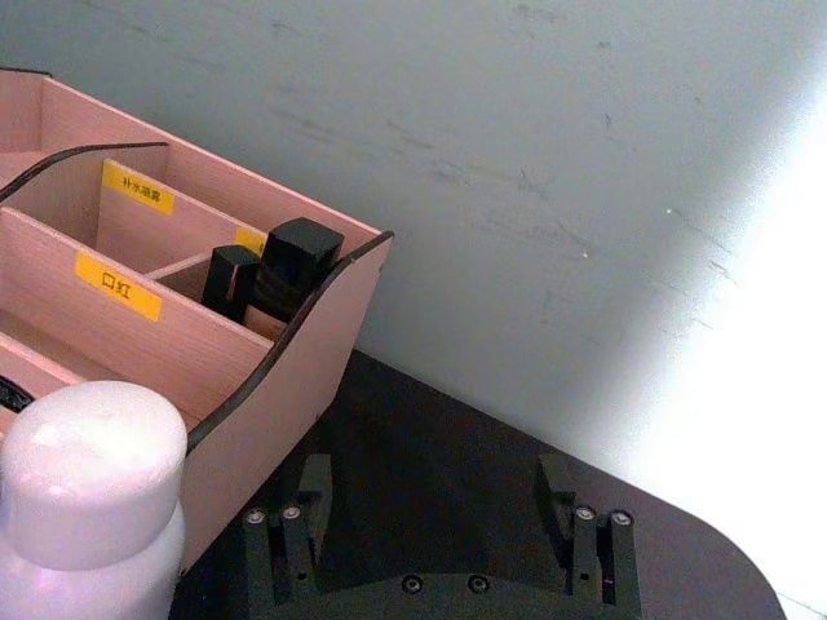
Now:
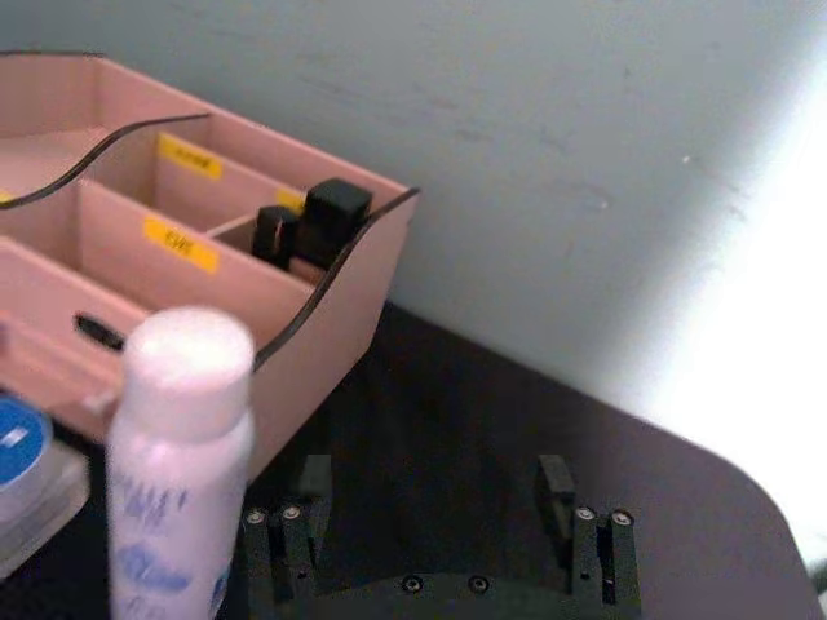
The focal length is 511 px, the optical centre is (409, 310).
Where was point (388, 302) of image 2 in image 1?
[355, 351]
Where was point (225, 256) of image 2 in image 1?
[171, 302]
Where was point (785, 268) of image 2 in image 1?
[767, 325]
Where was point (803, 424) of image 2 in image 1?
[786, 486]
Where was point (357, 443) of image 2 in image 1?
hidden
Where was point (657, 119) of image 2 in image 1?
[639, 169]
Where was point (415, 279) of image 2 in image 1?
[384, 326]
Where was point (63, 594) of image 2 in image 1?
out of view
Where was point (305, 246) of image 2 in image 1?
[265, 292]
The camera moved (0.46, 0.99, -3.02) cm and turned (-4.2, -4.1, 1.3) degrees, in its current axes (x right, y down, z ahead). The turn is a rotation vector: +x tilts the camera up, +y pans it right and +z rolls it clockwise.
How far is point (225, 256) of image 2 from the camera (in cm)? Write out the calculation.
Match in image 1: (171, 302)
Lens distortion: small
Corrected for the turn = (171, 302) rotated by (4.2, 4.1, -1.3) degrees = (213, 270)
Disparity in y = 270 - 256 = 14 px
Pixels from centre = 270 - 310 = -40 px
Depth = (focal length * move down - pixels from centre * move ahead) / disparity = (511 * 0.99 - (-40) * (-3.02)) / 14 = (505.89 - 120.8) / 14 = 385.09 / 14 = 27.5 cm
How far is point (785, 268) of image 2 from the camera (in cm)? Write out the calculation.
Match in image 1: (767, 325)
Lens distortion: small
Corrected for the turn = (767, 325) rotated by (4.2, 4.1, -1.3) degrees = (825, 278)
Disparity in x = 825 - 785 = 40 px
Pixels from centre = 825 - 409 = 416 px
Depth = (focal length * move right - pixels from centre * move ahead) / disparity = (511 * 0.46 - 416 * (-3.02)) / 40 = (235.06 - (-1256.32)) / 40 = 1491.38 / 40 = 37.3 cm
